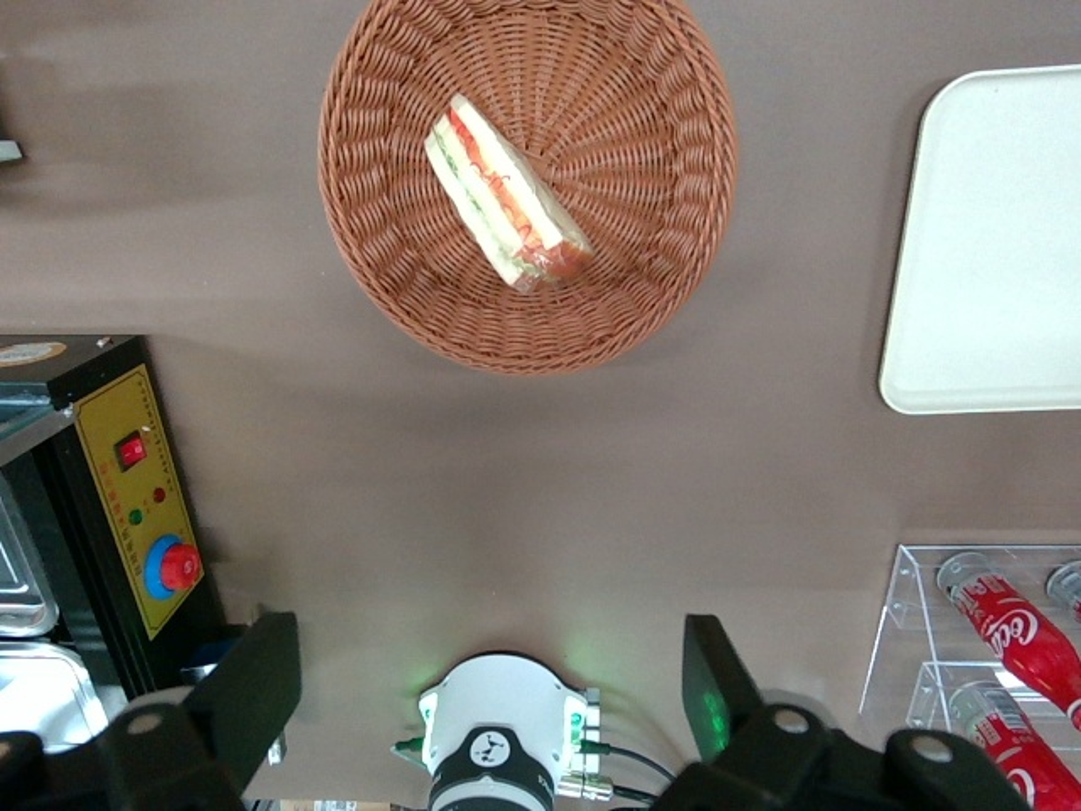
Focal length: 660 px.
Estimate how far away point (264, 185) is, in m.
0.52
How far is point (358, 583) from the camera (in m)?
0.69
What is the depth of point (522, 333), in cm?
53.2
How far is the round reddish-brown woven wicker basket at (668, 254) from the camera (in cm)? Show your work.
True size ~ 29.2 cm
Edges: (320, 187), (733, 187)
Size in pixels = 733 - 320 = 413 px
Distance from the camera = focal length * true size / size in pixels = 660 * 29.2 / 413 = 46.7 cm
